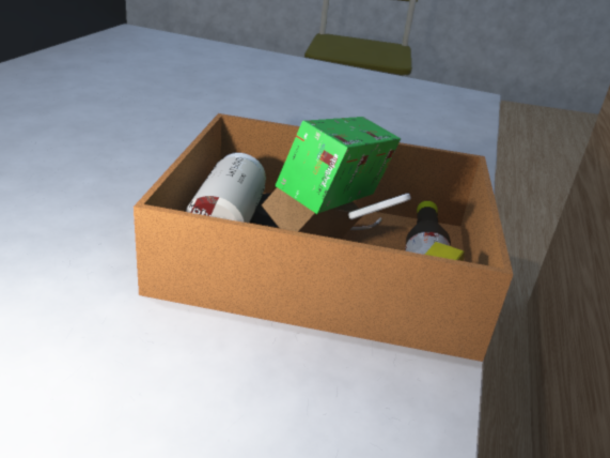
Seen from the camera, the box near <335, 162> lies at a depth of 25.0 inches.
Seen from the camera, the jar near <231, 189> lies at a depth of 28.0 inches.
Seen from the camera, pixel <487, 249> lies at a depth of 26.5 inches.
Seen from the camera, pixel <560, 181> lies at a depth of 103.1 inches.
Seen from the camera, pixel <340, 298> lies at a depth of 24.8 inches.
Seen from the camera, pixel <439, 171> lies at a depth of 33.3 inches.
